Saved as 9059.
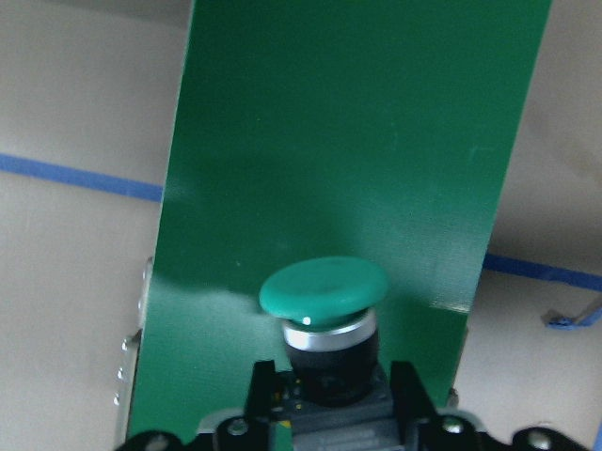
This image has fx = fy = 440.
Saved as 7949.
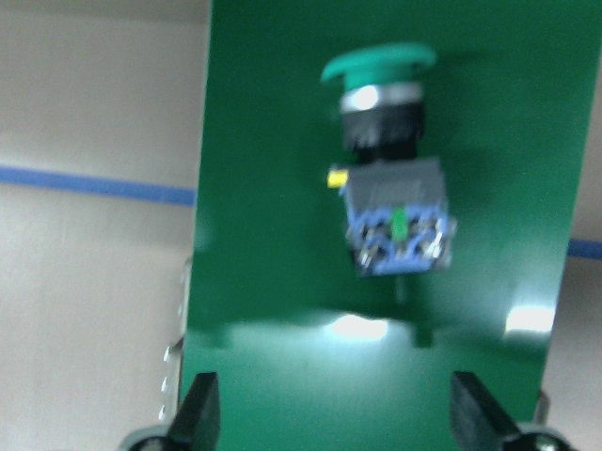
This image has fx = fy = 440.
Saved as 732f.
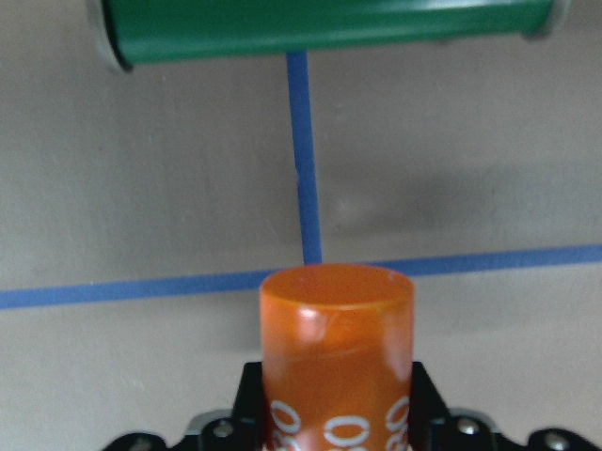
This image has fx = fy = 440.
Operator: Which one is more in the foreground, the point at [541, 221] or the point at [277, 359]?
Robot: point at [277, 359]
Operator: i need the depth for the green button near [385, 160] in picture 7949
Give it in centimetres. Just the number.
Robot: 15.6
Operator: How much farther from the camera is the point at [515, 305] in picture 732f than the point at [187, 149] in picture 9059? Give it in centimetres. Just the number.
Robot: 5.8
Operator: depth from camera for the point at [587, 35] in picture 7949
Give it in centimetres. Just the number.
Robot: 15.9
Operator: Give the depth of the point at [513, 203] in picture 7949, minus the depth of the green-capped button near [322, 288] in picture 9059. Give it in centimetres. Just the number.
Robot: 2.3
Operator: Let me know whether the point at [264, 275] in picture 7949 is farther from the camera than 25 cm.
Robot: No.
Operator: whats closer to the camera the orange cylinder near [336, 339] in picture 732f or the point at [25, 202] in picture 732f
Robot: orange cylinder near [336, 339] in picture 732f
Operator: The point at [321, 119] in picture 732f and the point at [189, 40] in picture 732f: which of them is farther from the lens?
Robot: point at [321, 119] in picture 732f
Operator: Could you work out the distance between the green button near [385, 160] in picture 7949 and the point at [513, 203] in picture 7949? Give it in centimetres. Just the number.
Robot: 5.5
